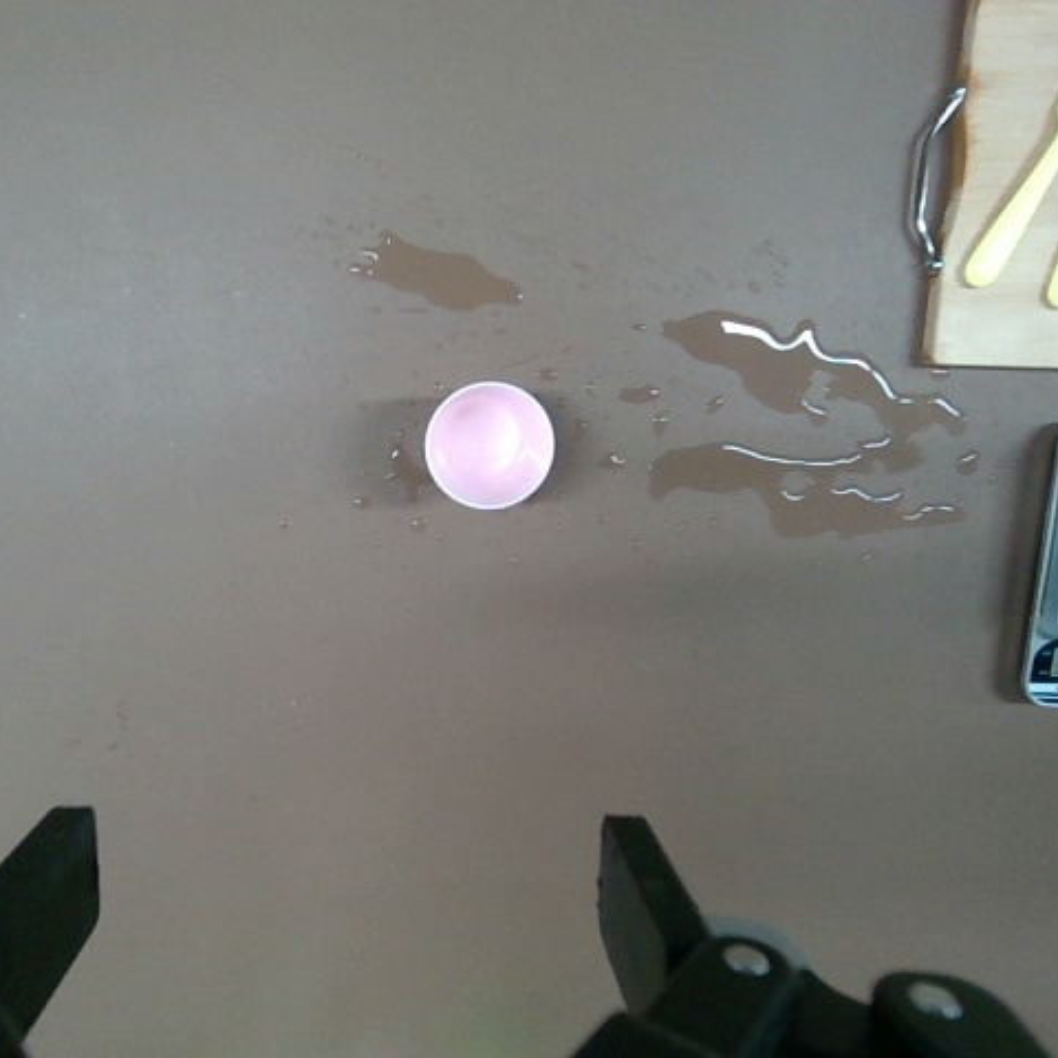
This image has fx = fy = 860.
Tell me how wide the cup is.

~7.9 cm.

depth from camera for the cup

~53.9 cm.

